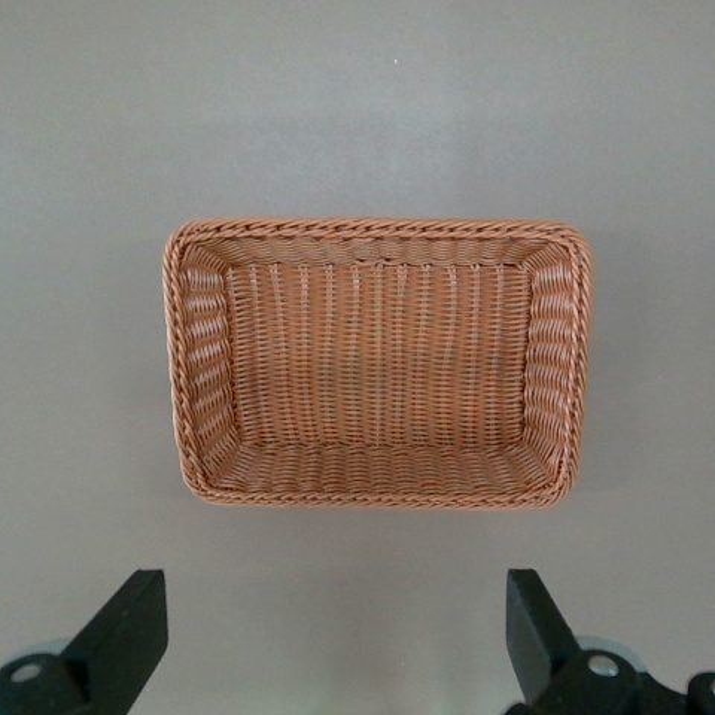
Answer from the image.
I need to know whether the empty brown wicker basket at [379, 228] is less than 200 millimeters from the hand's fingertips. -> No.
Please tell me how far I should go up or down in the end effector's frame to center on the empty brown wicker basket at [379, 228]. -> 142 millimeters up.
